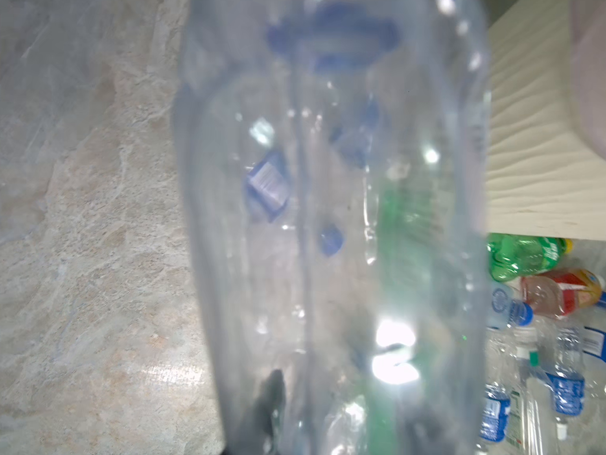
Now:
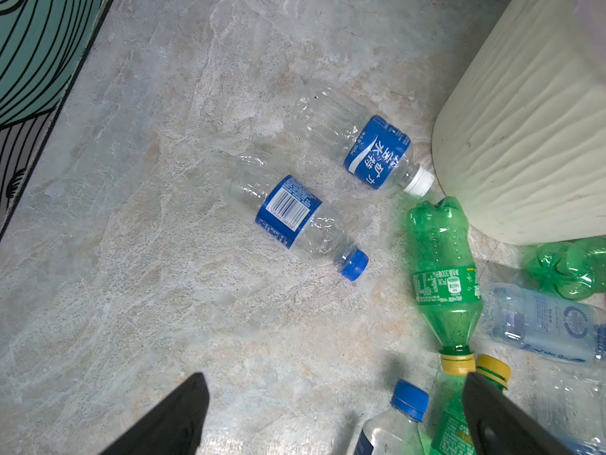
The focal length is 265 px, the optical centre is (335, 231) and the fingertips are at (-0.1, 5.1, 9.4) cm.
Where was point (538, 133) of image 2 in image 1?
[511, 153]
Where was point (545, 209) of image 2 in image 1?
[498, 214]
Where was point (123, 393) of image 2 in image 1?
[91, 354]
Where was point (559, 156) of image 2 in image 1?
[522, 177]
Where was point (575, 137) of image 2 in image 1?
[539, 166]
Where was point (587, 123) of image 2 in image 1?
[551, 159]
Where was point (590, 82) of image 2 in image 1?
[564, 127]
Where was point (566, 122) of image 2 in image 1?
[535, 153]
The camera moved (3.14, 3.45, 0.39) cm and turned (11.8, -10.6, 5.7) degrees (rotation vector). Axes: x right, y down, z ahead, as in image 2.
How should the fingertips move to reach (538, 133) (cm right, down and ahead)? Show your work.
Same point in image 1: (511, 153)
Lens distortion: small
Corrected for the turn = (511, 153) rotated by (-11.8, 10.6, -5.7) degrees = (573, 181)
Shift in y = 181 - 133 = 48 px
Pixels from centre = 181 - 231 = -50 px
Depth = (focal length · move down - pixels from centre · move ahead) / shift = (265 · 3.45 - (-50) · 0.39) / 48 = (914.25 - (-19.5)) / 48 = 933.75 / 48 = 19.5 cm
Right of the camera ≈ 15.0 cm
Down from the camera ≈ -6.7 cm
From the fingertips = (right, down, depth) - fingertips = (15.0, -6.7, 19.5) - (-0.1, 5.1, 9.4) = (15.1, -11.8, 10.1) cm
Would the fingertips close on that exact spot? no
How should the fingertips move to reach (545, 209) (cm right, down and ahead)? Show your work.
Same point in image 1: (498, 214)
Lens distortion: small
Corrected for the turn = (498, 214) rotated by (-11.8, 10.6, -5.7) degrees = (575, 249)
Shift in y = 249 - 209 = 40 px
Pixels from centre = 249 - 231 = 18 px
Depth = (focal length · move down - pixels from centre · move ahead) / shift = (265 · 3.45 - 18 · 0.39) / 40 = (914.25 - 7.02) / 40 = 907.23 / 40 = 22.7 cm
Right of the camera ≈ 18.1 cm
Down from the camera ≈ -1.7 cm
From the fingertips = (right, down, depth) - fingertips = (18.1, -1.7, 22.7) - (-0.1, 5.1, 9.4) = (18.2, -6.8, 13.3) cm
Would the fingertips close on that exact spot? no
